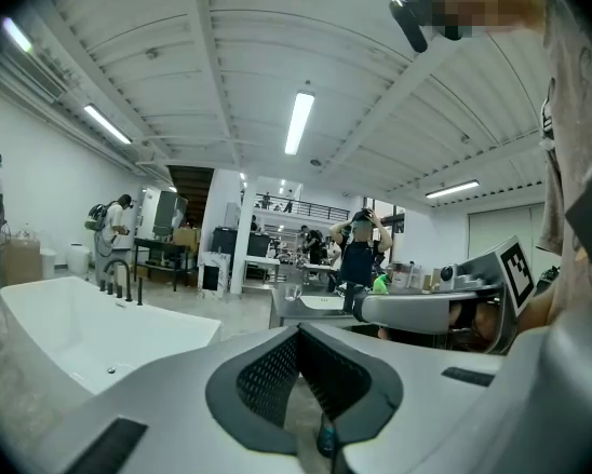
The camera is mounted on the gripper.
Query: The spot at pixel [194, 172] vs the spot at pixel [353, 246], which is nearer the lens?
Options: the spot at pixel [353, 246] | the spot at pixel [194, 172]
Result: the spot at pixel [353, 246]
Query: Please tell me whether the spot at pixel [422, 151] or the spot at pixel [438, 275] is farther from the camera.
Options: the spot at pixel [422, 151] | the spot at pixel [438, 275]
Result: the spot at pixel [438, 275]
Query: is the spot at pixel [183, 222] behind the spot at pixel [279, 320] depth-wise
Options: Yes | No
Result: Yes
Query: Compute the depth of the spot at pixel [233, 313] in camera coordinates.
Options: 14.2 ft | 7.2 ft
Result: 7.2 ft
Query: How long would a straight line from the spot at pixel [422, 151] to the spot at pixel [438, 275] be?
Options: 19.5 ft | 12.7 ft | 8.3 ft | 5.5 ft
Result: 12.7 ft
